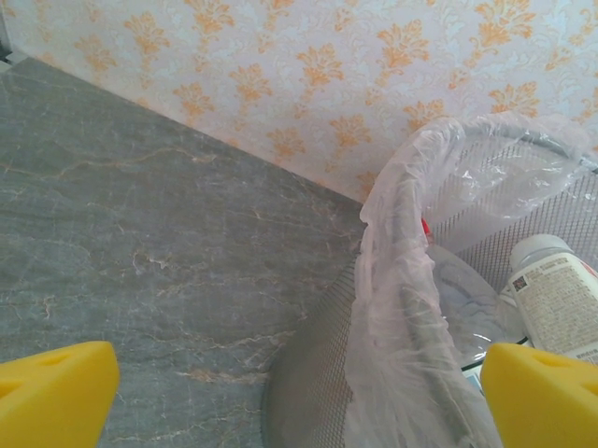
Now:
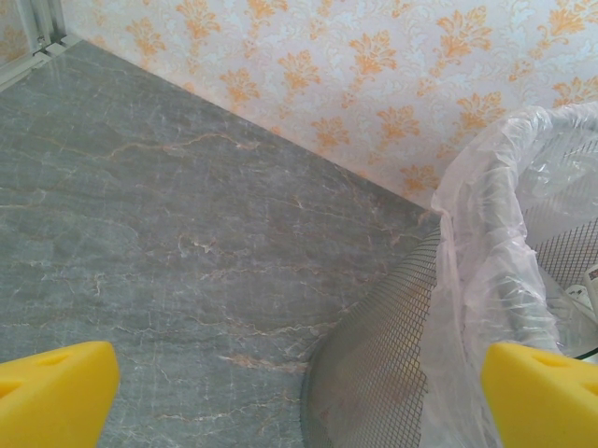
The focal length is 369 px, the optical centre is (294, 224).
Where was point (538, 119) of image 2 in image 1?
[450, 130]
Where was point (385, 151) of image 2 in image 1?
[340, 159]
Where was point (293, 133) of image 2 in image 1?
[250, 145]
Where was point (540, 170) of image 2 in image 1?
[464, 176]
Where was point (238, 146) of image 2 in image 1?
[194, 159]
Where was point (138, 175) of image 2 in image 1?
[90, 193]
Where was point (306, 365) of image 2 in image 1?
[266, 375]
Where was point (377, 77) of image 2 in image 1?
[326, 88]
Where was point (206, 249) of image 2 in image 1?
[162, 265]
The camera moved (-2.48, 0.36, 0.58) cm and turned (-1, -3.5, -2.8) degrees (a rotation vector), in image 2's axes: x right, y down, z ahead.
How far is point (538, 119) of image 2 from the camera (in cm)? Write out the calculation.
Match in image 1: (450, 130)
Lens distortion: small
With the camera's turn undone = (450, 130) rotated by (1, 3.5, 2.8) degrees = (483, 129)
Disparity in x = 483 - 538 = -55 px
Pixels from centre = 483 - 294 = 189 px
Depth = (focal length * move right - pixels from centre * move ahead) / disparity = (369 * (-2.48) - 189 * 0.58) / (-55) = (-915.12 - 109.62) / (-55) = -1024.74 / (-55) = 18.6 cm
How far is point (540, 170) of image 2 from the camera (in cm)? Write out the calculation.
Match in image 1: (464, 176)
Lens distortion: small
With the camera's turn undone = (464, 176) rotated by (1, 3.5, 2.8) degrees = (495, 177)
Disparity in x = 495 - 540 = -45 px
Pixels from centre = 495 - 294 = 201 px
Depth = (focal length * move right - pixels from centre * move ahead) / disparity = (369 * (-2.48) - 201 * 0.58) / (-45) = (-915.12 - 116.58) / (-45) = -1031.7 / (-45) = 22.9 cm
